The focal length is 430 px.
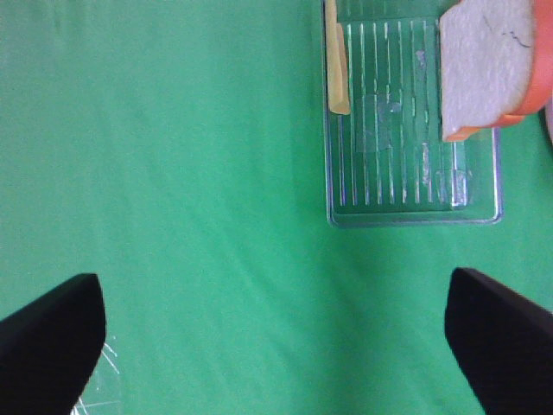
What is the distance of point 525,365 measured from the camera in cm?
8.8

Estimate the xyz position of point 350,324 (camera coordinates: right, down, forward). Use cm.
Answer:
(6.7, 12.1, 38.2)

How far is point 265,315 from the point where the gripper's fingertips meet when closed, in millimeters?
275

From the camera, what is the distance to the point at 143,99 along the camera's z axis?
15.19 inches

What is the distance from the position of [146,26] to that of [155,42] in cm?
1.7

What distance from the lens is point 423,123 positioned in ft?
1.244

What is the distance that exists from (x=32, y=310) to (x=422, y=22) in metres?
0.382

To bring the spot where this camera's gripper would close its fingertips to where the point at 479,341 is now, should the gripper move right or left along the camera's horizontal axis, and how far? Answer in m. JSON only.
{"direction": "right", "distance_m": 0.050}

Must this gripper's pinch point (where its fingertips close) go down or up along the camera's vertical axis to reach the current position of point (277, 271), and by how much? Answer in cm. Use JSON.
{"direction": "down", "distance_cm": 4.2}

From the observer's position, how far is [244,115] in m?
0.384

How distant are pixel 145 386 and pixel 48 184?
0.201 meters

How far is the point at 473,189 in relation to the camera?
37.8 cm

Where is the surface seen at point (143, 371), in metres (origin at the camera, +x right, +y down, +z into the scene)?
(-0.119, 0.164, 0.387)

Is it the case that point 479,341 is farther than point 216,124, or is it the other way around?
point 216,124

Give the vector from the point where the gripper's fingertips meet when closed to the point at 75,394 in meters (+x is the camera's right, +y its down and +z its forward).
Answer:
(-0.049, 0.019, -0.015)

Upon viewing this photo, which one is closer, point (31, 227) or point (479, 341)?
point (479, 341)

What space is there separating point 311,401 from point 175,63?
1.070 feet

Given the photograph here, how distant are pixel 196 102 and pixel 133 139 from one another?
66 mm

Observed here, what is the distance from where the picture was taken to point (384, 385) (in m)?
0.382

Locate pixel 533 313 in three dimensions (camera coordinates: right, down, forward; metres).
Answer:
(0.056, 0.027, 0.092)

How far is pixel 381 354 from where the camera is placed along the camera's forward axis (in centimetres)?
38.1

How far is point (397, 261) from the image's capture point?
0.380 metres

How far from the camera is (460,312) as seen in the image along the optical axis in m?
0.114

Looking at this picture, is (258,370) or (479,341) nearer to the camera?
(479,341)

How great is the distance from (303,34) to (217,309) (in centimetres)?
25.8
